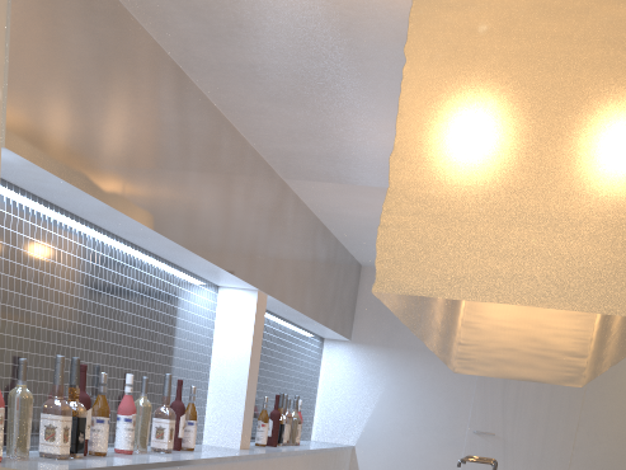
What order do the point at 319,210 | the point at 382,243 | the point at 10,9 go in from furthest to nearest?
the point at 319,210 > the point at 10,9 > the point at 382,243

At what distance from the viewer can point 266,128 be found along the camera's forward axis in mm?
3031

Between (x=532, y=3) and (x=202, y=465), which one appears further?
(x=202, y=465)

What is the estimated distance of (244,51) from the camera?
2441 millimetres

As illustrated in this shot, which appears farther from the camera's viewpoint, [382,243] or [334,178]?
[334,178]

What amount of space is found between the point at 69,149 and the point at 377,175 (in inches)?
59.5

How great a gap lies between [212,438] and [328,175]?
83cm

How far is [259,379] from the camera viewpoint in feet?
13.5

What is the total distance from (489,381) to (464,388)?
4.6 inches

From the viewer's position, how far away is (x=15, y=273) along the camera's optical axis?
2.11m

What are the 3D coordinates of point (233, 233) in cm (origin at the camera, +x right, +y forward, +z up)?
(-21, 310, 0)

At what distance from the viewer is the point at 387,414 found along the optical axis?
5232mm

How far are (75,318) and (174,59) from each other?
56 cm

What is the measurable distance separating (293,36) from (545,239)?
833 mm

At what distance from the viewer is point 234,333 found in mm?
3444

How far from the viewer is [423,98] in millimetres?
1720

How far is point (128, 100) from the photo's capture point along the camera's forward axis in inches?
90.7

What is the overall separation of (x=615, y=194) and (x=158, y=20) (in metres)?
1.03

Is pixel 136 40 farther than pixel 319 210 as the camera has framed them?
No

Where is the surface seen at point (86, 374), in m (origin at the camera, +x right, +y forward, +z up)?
(-0.51, 2.46, -0.28)

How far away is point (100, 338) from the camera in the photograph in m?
2.54

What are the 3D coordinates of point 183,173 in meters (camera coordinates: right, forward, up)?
(-0.29, 2.66, 0.13)

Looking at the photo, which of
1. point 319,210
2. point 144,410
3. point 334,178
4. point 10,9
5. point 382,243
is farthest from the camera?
point 319,210
